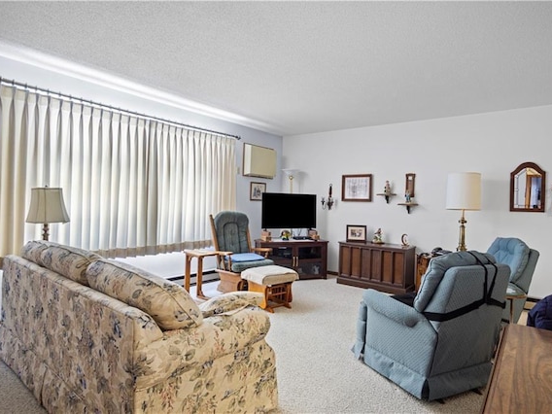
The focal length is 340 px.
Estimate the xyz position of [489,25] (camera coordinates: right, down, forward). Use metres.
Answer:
(1.49, -1.26, 2.32)

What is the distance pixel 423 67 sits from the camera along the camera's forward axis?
10.1ft

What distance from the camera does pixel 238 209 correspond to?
5753 millimetres

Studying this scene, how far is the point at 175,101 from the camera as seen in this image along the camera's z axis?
15.0 ft

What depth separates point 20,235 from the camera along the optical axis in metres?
3.32

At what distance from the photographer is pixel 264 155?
235 inches

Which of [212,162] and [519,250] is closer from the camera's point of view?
[519,250]

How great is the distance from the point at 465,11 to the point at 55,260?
9.86ft

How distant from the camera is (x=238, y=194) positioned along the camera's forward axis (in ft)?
18.9

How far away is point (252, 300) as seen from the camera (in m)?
2.08

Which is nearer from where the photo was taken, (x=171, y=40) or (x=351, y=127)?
(x=171, y=40)

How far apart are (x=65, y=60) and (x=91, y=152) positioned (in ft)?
3.20

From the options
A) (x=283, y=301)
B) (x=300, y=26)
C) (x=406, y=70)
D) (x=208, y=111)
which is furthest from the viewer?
(x=208, y=111)

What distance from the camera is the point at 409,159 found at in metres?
5.17

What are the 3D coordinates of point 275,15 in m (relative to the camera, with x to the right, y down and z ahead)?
(0.00, -1.30, 2.29)

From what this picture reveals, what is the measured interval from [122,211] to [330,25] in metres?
3.13

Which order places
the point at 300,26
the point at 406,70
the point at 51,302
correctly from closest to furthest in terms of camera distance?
the point at 51,302 → the point at 300,26 → the point at 406,70

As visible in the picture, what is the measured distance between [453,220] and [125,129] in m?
4.53

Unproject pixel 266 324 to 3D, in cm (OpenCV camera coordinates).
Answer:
(-5, 67, 192)

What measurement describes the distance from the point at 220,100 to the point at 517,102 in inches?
144

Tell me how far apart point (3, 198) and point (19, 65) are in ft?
4.30

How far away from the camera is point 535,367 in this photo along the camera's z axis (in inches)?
41.5

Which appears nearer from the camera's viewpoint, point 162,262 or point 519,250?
point 519,250
